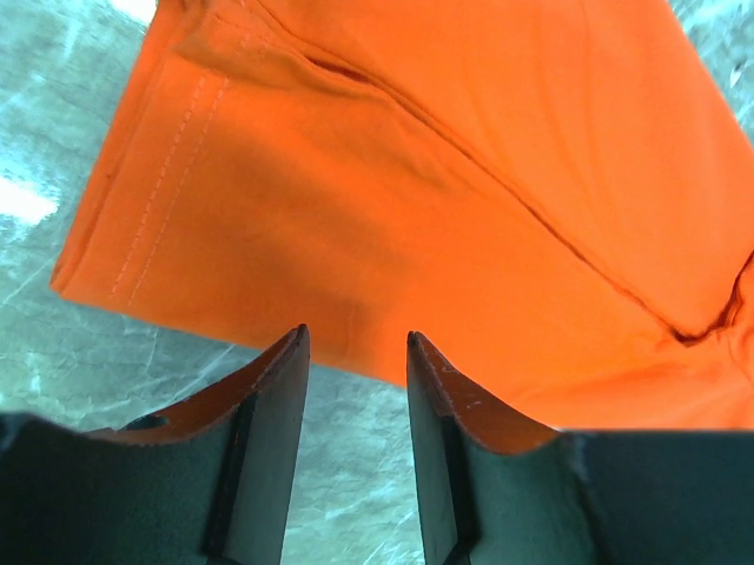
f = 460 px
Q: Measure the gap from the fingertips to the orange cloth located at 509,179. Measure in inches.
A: 4
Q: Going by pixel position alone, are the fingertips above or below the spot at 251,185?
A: below
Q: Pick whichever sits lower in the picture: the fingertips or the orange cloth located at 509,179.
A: the fingertips
